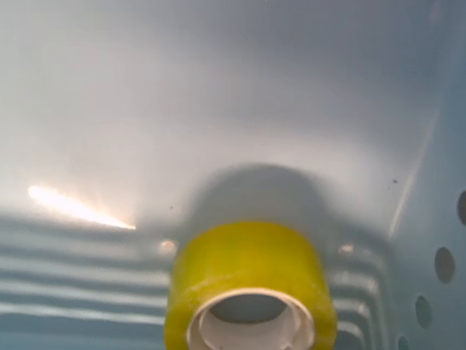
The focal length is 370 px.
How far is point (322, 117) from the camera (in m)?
0.088
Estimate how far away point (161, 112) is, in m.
0.087
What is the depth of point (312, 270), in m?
0.096
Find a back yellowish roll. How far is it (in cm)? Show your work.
Position in the image: (243, 257)
Edges: (168, 304), (332, 304)
Size in pixels = 332 − 168 = 164 px
Real size ≈ 4.2 cm
Distance = focal length × real size / size in pixels = 370 × 4.2 / 164 = 9.5 cm
